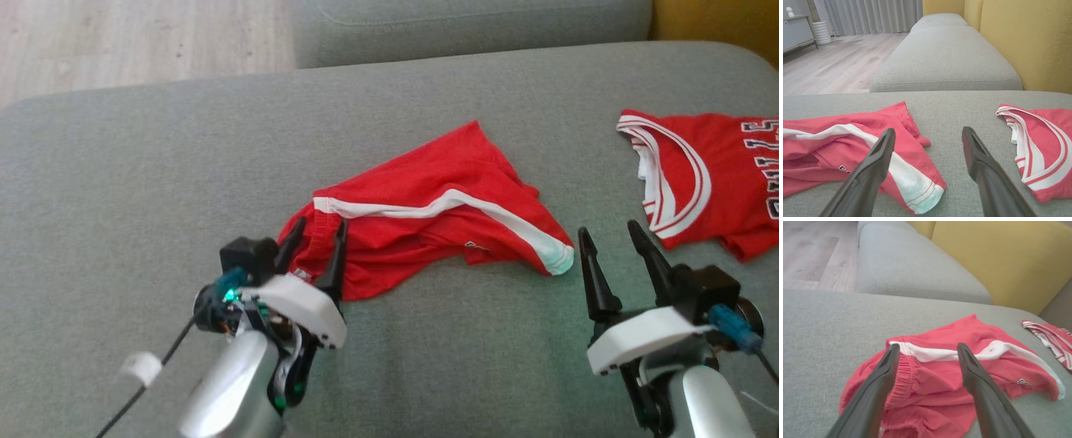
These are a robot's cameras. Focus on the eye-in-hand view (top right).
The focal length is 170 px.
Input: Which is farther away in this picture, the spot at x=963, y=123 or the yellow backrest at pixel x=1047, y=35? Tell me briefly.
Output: The more distant is the yellow backrest at pixel x=1047, y=35.
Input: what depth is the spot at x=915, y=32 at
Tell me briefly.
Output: The depth is 1.23 metres.
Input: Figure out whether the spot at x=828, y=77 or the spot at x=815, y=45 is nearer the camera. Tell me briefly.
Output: It looks like the spot at x=828, y=77 is nearer.
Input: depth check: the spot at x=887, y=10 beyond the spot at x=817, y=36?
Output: Yes.
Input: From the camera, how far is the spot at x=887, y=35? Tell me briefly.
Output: Its depth is about 3.26 metres.
